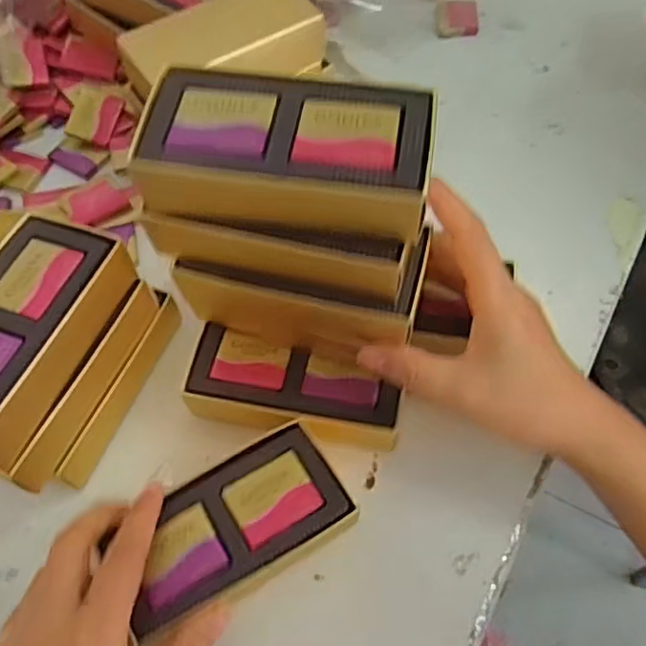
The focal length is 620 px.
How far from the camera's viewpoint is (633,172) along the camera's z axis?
42.5cm

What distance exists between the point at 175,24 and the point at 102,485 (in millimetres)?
272

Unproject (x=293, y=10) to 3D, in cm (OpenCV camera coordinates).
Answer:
(-1.8, -19.3, 38.6)

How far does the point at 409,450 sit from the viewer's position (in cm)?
33.7

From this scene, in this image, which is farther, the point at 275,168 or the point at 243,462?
the point at 243,462

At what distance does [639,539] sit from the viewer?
0.297 metres

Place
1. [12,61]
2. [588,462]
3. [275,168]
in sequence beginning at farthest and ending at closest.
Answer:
[12,61]
[588,462]
[275,168]

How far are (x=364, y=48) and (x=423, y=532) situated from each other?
15.02 inches

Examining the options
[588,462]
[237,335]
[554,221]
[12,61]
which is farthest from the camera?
[12,61]

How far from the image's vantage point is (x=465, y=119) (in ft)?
1.510

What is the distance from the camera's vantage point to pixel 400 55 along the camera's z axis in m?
0.502

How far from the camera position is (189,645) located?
26.9cm

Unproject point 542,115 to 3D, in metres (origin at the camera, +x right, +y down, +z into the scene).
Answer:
(0.161, -0.152, 0.458)

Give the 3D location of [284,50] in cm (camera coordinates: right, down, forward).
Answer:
(-2.4, -16.6, 38.0)

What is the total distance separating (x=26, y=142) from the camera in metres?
0.463

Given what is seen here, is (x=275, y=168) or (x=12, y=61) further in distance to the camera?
(x=12, y=61)

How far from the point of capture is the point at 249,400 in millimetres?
327

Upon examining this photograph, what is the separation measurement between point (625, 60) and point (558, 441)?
0.351 m

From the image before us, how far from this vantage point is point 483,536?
314 millimetres

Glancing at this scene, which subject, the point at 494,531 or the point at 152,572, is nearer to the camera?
the point at 152,572

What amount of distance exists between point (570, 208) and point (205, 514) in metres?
0.304

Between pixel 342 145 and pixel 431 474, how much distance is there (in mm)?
182

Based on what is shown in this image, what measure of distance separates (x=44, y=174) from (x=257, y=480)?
28.4cm
